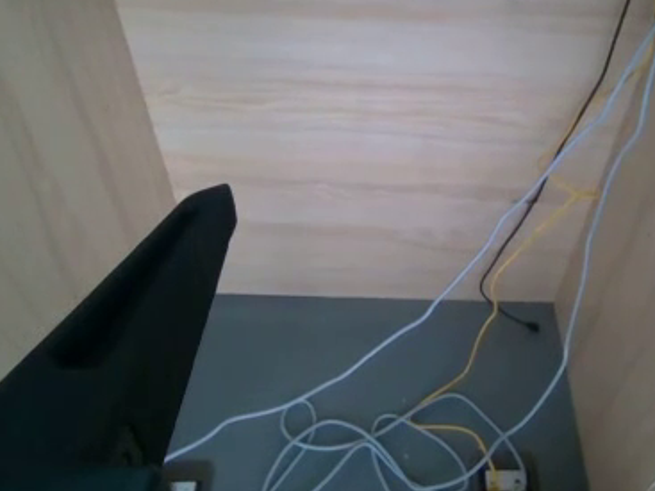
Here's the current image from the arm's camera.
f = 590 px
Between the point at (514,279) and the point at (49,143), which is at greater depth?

The point at (514,279).

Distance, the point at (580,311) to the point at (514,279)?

15.7 centimetres.

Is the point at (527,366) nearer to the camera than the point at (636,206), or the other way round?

The point at (636,206).

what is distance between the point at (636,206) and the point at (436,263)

41.4 centimetres.

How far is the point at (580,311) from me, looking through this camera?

105.0 centimetres.

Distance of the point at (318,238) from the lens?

114.1 centimetres.

